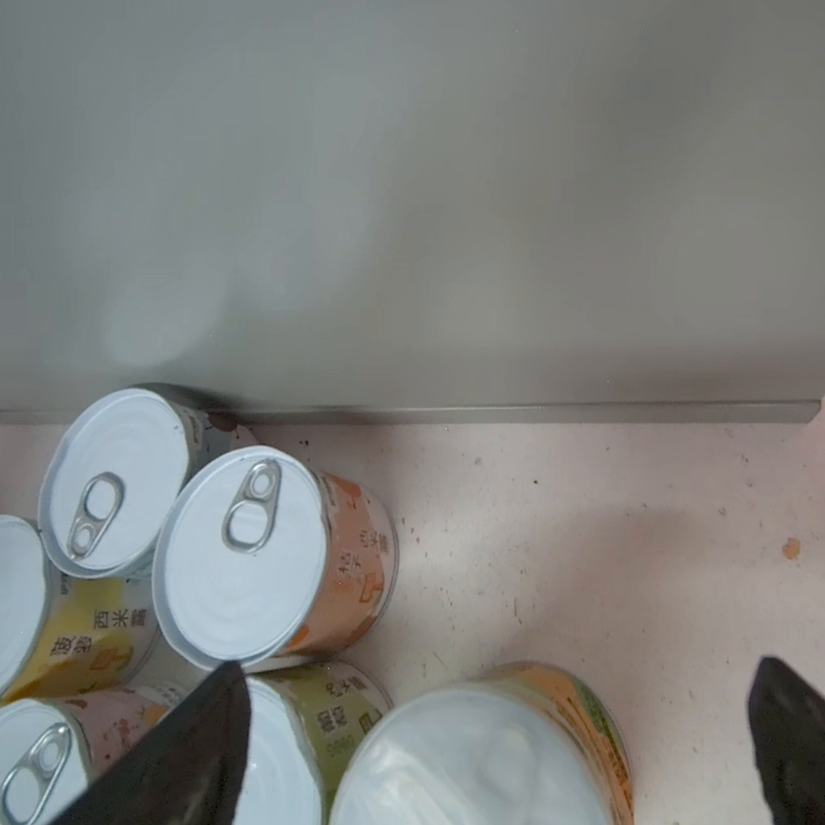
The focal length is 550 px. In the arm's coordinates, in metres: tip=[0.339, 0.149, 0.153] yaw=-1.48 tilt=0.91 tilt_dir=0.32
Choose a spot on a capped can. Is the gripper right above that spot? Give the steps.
Capped can: pixel (476, 787)
Spot straight below the gripper: (584, 654)
Offset right in the picture ≈ -0.018 m
Offset up in the picture ≈ -0.025 m
Picture right, in the arm's axes = (cos(yaw), sin(yaw)) = (cos(-1.48), sin(-1.48)) = (0.091, -0.996)
Picture up, in the arm's axes = (-sin(yaw), cos(yaw)) = (0.996, 0.091)
Move = offset right × picture right + offset up × picture up = -0.018 × (0.091, -0.996) + (-0.025) × (0.996, 0.091) = (-0.027, 0.016) m
Target = tip + move = (0.339, 0.149) + (-0.027, 0.016) = (0.312, 0.165) m
Length of the move = √((-0.027)² + 0.016²) = 0.031 m
Lined up (within 0.02 m)? 0.031 ≥ 0.02, so no
